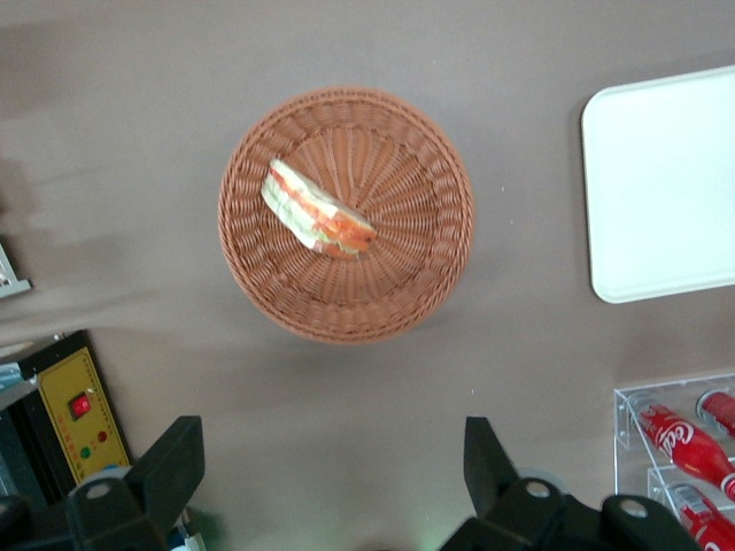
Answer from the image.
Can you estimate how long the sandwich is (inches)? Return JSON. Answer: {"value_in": 5.8}
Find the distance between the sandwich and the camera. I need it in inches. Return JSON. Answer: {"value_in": 18.8}
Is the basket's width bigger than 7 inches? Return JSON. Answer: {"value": true}
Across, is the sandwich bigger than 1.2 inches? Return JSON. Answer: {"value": true}
